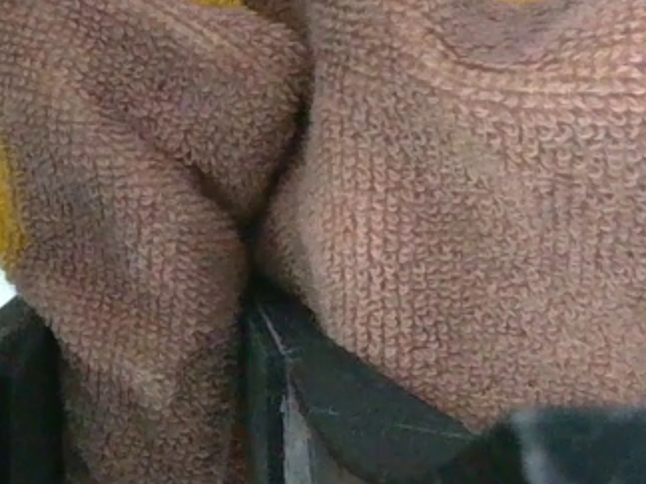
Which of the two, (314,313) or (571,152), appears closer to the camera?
(571,152)

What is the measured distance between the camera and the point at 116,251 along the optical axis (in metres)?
0.112

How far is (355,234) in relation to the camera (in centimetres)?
11.0

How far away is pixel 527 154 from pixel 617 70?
12 mm

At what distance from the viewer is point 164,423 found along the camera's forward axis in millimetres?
118

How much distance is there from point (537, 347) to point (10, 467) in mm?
62

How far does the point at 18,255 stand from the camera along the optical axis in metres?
0.116

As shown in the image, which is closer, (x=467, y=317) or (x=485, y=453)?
(x=485, y=453)

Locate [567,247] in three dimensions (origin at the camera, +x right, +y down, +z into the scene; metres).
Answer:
(0.026, 0.000, 0.099)

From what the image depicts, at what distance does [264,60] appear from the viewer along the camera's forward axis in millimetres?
109

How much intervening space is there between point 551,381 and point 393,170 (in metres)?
0.030

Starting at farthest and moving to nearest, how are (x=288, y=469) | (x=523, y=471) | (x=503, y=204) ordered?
(x=503, y=204) → (x=288, y=469) → (x=523, y=471)

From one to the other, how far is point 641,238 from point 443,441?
0.107ft

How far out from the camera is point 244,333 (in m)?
0.120

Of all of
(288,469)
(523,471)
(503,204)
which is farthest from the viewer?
(503,204)

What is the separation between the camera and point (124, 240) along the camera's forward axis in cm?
11.1

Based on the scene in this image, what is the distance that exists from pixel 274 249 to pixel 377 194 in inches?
0.80

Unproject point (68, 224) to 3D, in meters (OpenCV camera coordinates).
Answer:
(-0.034, -0.002, 0.112)

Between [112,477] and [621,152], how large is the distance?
7.8 cm

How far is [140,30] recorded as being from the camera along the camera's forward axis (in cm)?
10.6

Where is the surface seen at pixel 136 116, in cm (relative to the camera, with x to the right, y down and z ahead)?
(-2.4, -1.6, 11.0)

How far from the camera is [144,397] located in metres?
0.116
